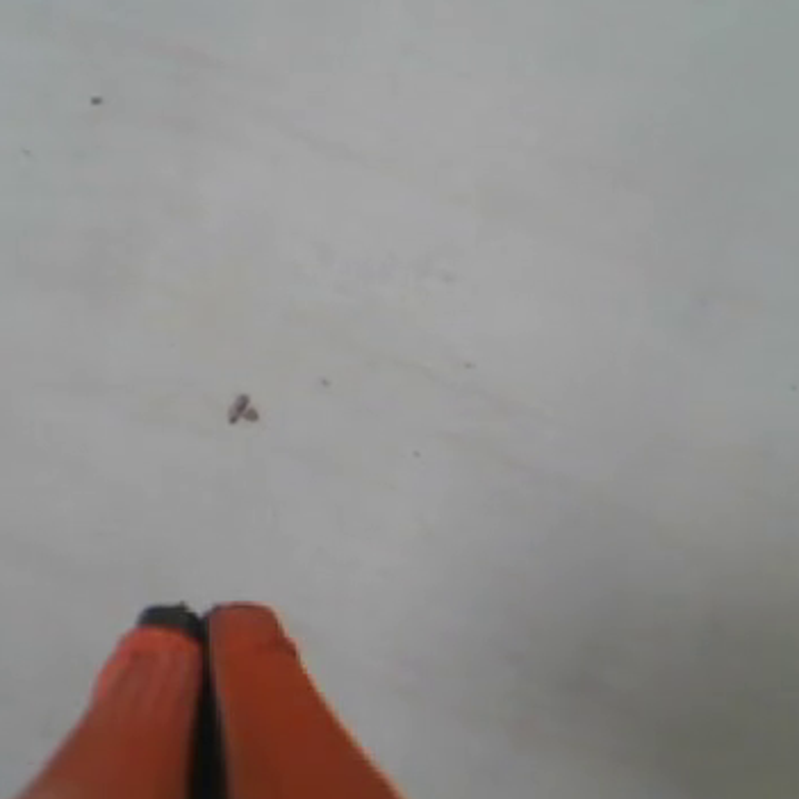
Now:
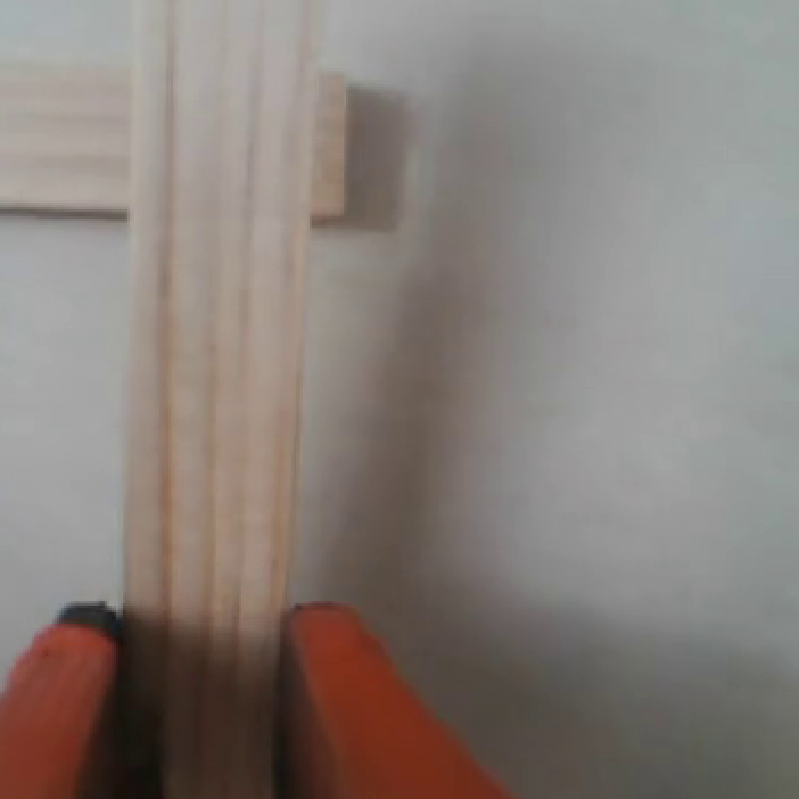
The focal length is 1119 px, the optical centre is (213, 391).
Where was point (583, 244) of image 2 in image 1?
out of view
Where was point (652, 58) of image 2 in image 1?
out of view
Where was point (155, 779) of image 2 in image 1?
on the gripper
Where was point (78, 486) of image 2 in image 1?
out of view
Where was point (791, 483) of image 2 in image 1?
out of view
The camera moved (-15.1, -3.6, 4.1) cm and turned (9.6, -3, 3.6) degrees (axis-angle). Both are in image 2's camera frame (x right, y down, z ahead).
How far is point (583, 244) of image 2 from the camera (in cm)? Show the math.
Same point in image 1: out of view, so can't triangulate
Depth by eye ≈ 14.1 cm
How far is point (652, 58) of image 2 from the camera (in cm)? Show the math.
Same point in image 1: out of view, so can't triangulate
Depth by eye ≈ 14.0 cm
